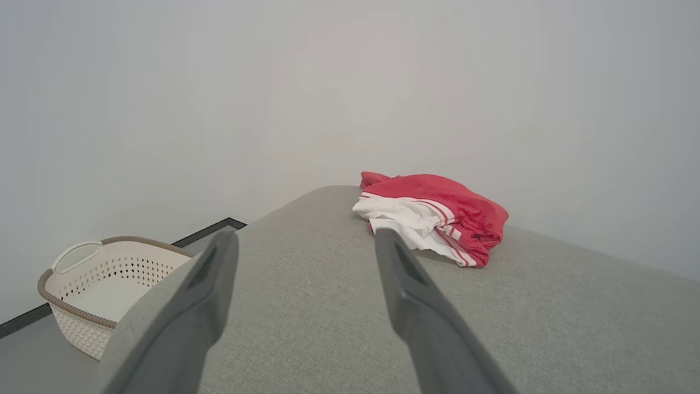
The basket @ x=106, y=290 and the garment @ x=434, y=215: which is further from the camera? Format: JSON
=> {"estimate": "basket"}
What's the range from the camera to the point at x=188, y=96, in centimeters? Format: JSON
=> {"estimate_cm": 81.1}
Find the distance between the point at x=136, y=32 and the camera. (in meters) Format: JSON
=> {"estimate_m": 0.641}
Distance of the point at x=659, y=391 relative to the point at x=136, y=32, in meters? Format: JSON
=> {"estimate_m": 0.910}
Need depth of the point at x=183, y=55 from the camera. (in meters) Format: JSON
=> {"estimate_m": 0.760}
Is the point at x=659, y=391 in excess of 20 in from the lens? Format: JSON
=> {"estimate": false}
